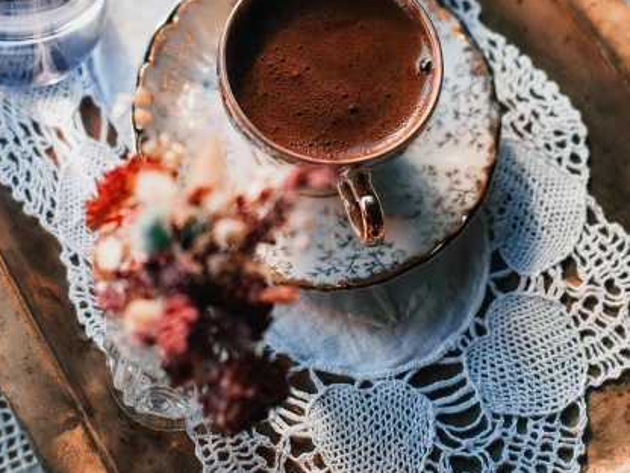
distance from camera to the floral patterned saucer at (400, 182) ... 52.6 centimeters
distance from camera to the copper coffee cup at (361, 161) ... 50.2 centimeters
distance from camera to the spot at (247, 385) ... 42.5 centimeters
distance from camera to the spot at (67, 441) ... 50.1 centimeters
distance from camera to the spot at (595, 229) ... 54.0 centimeters
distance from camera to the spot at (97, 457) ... 50.0 centimeters
